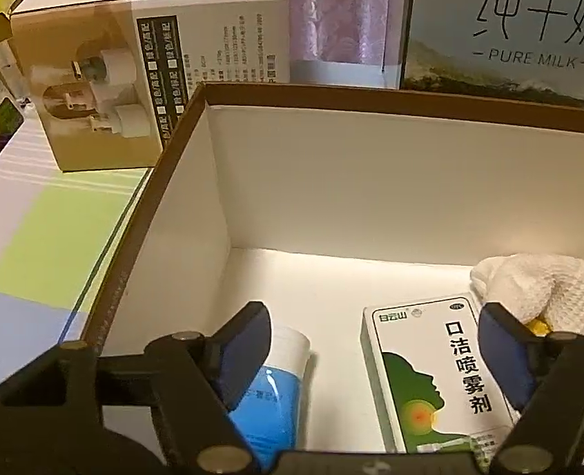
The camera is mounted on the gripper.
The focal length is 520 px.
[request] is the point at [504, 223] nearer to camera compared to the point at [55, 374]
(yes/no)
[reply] No
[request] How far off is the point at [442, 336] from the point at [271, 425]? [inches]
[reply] The distance is about 3.5 inches.
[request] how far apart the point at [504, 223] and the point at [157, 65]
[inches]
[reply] It comes to 9.0 inches.
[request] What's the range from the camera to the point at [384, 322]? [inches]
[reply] The camera is 9.6 inches from the point at [384, 322].
